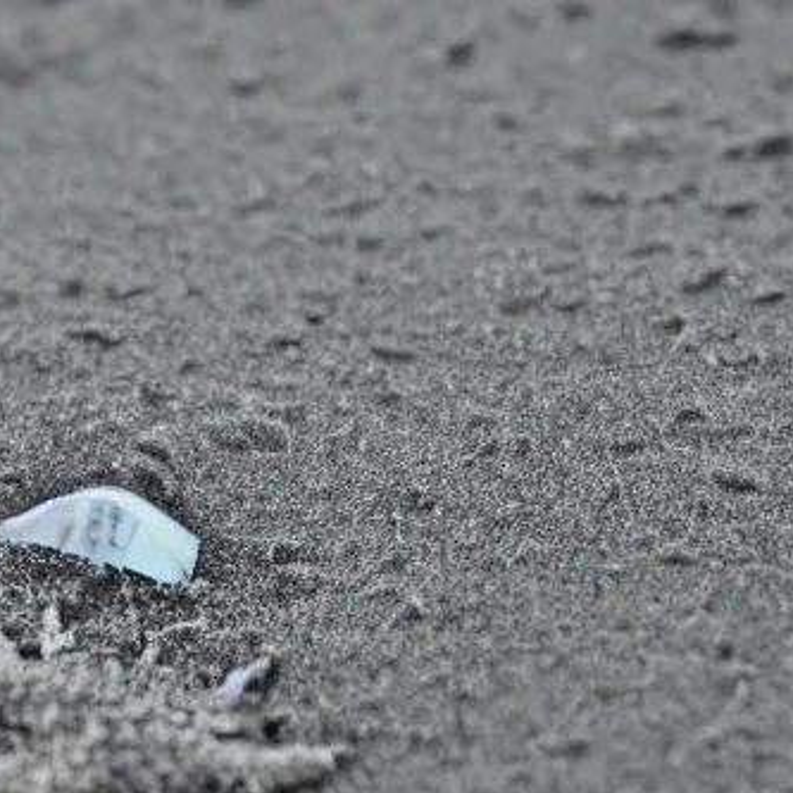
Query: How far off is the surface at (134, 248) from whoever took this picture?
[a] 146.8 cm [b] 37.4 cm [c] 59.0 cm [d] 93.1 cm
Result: c
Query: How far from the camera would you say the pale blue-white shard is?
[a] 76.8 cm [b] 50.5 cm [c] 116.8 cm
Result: b
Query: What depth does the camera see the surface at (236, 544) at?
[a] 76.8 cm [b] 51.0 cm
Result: b
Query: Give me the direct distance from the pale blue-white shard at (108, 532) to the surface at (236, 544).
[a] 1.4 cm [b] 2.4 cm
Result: b
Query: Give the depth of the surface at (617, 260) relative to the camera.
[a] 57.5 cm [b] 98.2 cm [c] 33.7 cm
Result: a
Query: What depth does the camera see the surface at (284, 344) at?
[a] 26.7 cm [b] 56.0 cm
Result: b
